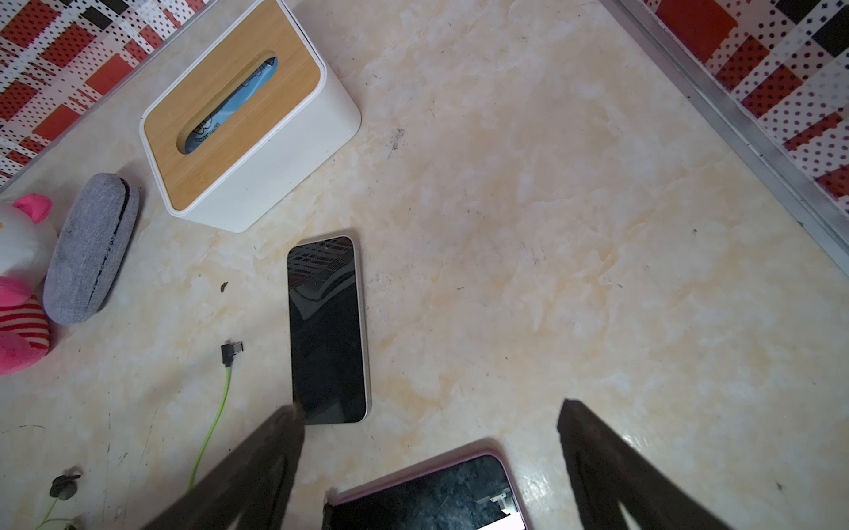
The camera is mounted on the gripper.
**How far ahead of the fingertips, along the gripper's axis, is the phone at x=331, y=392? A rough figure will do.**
0.12 m

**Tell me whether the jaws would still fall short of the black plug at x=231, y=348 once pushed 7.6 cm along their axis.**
yes

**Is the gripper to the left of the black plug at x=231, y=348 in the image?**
no

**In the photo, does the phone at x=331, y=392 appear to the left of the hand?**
yes

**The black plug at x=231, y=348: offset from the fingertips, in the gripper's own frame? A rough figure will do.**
0.19 m left, 0.11 m down, 0.16 m forward

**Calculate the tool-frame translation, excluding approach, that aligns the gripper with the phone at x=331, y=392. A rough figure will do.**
0.08 m left, 0.12 m down

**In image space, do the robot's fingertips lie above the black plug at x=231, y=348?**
no

